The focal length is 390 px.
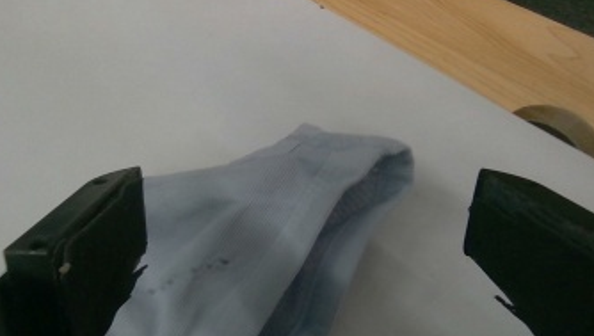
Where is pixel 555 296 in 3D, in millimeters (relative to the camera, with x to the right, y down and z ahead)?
(47, 23, 73)

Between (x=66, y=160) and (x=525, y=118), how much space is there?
261 mm

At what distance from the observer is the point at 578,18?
3.459 feet

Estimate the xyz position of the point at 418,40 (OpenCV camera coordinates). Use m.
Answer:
(0.079, -0.083, 0.258)

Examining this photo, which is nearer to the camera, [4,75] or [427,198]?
[427,198]

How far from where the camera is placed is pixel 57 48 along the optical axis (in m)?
0.248

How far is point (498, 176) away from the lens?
0.291 feet

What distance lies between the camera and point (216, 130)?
0.212 m

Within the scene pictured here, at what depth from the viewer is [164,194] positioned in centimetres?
17.6

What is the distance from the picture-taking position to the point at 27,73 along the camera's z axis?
23.9cm

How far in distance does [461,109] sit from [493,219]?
14.2 centimetres

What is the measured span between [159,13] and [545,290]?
26.6 centimetres

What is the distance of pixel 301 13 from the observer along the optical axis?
9.99 inches

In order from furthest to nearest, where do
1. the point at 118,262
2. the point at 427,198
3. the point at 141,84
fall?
the point at 141,84 > the point at 427,198 > the point at 118,262

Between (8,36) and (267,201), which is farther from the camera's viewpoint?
(8,36)

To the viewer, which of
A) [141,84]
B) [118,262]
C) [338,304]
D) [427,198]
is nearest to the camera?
[118,262]

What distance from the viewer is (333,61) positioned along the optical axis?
0.234m

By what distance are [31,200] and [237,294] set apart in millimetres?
132

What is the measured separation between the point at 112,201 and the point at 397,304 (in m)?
0.135

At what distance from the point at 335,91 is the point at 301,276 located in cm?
10.9

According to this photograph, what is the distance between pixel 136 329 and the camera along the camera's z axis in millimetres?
149

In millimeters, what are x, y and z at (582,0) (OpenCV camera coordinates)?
(753, -443, 1081)

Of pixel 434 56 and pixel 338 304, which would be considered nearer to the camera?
pixel 338 304
